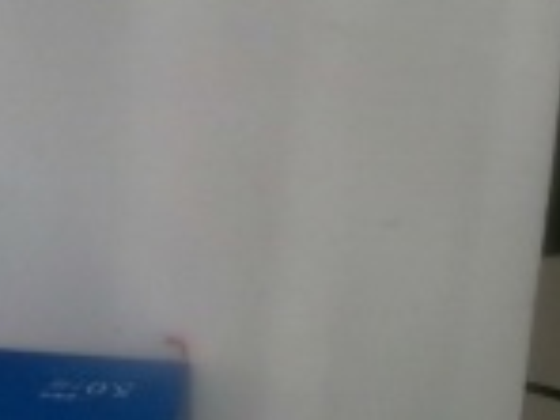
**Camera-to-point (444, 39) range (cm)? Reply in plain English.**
From the viewpoint of this photo, point (444, 39) is 30.7 centimetres away.

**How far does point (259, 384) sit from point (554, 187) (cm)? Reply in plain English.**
The Euclidean distance from point (554, 187) to point (259, 384) measures 21.2 centimetres.

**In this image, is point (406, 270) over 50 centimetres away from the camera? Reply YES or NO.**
NO.

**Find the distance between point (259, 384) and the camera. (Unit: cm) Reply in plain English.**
Measured from the camera, point (259, 384) is 34.9 centimetres away.

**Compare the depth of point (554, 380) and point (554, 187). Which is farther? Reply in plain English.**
Depth comparison of point (554, 380) and point (554, 187): the farther is point (554, 380).

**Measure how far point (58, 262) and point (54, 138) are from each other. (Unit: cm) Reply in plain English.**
The actual distance between point (58, 262) and point (54, 138) is close to 5.2 centimetres.

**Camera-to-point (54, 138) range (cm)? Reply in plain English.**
Point (54, 138) sits 32.1 centimetres from the camera.

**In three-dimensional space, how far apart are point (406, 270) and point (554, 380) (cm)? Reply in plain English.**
Point (554, 380) lies at a distance from point (406, 270) of about 79.7 centimetres.

